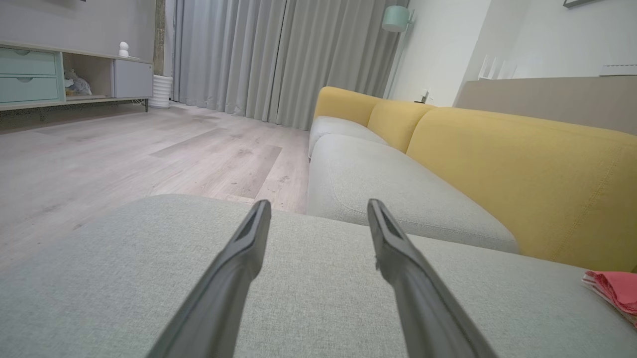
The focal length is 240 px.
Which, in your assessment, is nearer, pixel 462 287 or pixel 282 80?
pixel 462 287

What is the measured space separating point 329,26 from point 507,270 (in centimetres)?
357.4

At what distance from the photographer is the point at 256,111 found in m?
3.48

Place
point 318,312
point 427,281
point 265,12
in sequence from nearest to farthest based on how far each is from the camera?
point 427,281 < point 318,312 < point 265,12

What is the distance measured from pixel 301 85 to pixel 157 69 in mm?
1727

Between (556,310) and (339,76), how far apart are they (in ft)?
11.55

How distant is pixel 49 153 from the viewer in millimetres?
1175

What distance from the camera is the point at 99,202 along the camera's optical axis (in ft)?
3.00

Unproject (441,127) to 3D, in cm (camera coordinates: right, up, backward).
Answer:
(65.3, 33.2, -127.6)

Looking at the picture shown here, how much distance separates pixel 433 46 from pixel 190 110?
2.83 metres

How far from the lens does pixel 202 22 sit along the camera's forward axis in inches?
120.02

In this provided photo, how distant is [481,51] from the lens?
1587 mm

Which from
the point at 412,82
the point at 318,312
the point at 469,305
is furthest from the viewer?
the point at 412,82

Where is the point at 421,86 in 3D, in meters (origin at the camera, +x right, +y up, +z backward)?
(0.981, 0.980, -2.281)

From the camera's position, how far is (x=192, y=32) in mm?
3082

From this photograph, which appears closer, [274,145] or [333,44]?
[274,145]

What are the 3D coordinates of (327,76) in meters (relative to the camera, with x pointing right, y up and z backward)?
(0.127, 1.568, -3.365)

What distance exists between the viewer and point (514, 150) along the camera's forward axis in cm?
79.2

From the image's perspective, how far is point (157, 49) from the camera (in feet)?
8.46

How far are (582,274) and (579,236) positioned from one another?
0.18 meters

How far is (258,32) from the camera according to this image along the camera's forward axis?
3.13 meters

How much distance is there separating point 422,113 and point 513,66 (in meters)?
0.69

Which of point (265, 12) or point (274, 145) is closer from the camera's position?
point (274, 145)
